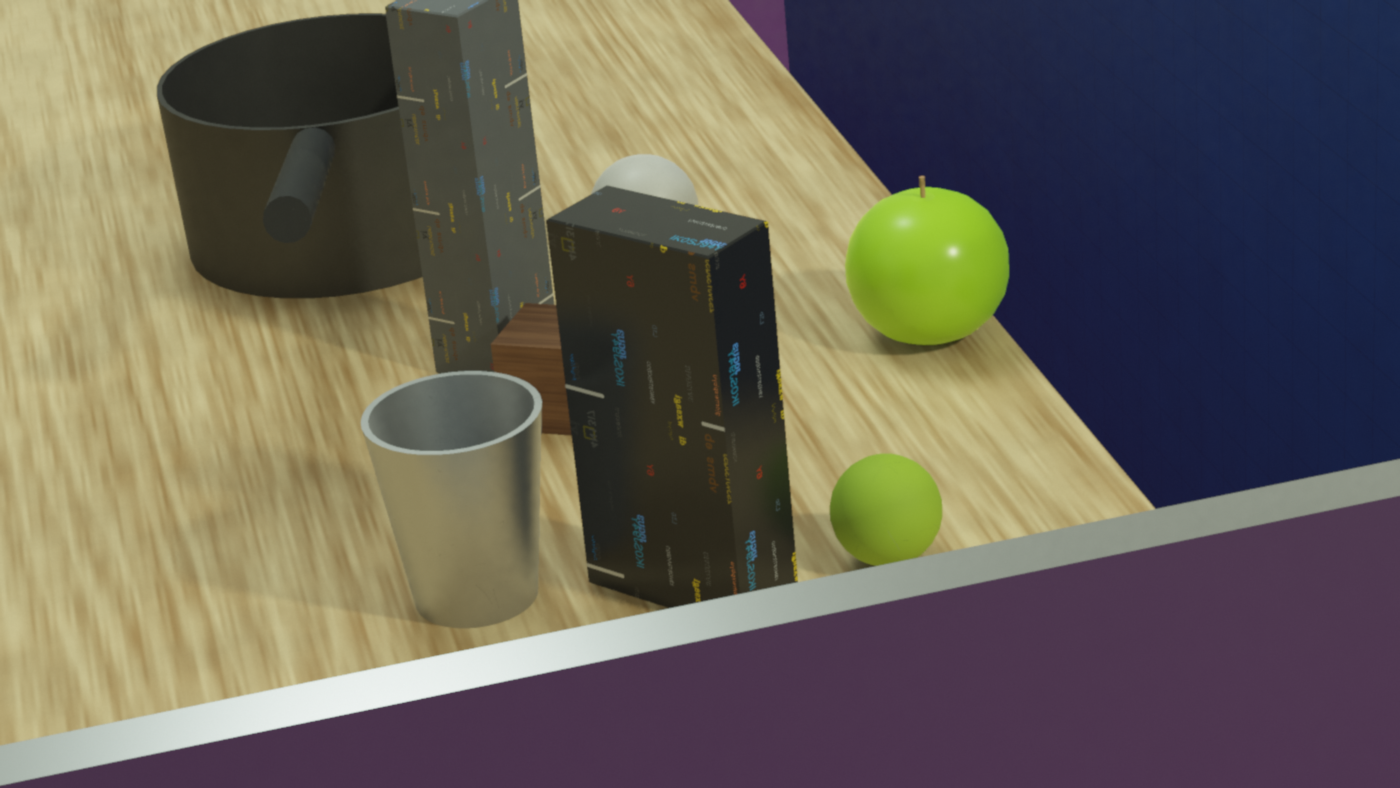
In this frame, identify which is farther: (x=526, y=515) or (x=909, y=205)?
(x=909, y=205)

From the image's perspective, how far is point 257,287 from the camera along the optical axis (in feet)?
5.172

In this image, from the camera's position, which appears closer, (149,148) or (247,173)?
(247,173)

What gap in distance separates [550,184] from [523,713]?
87.1 cm

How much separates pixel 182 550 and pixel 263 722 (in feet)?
1.746

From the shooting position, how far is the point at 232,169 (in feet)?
5.072

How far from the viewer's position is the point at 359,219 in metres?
1.553

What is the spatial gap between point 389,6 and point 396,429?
230 millimetres

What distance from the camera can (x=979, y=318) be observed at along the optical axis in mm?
1436

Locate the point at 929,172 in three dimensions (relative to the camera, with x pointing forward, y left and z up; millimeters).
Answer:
(2723, -206, 198)

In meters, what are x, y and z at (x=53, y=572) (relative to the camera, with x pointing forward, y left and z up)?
(1.333, 0.283, -0.078)

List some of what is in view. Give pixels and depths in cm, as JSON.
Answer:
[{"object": "cup", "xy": [463, 493], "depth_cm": 122.1}]

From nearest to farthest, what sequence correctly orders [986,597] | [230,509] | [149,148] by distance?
[986,597] → [230,509] → [149,148]

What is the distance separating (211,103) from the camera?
1.657 metres

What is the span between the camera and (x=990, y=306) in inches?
56.54

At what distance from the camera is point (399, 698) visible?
2.707 feet

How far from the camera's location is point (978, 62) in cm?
251.5

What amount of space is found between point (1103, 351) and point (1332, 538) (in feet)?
4.817
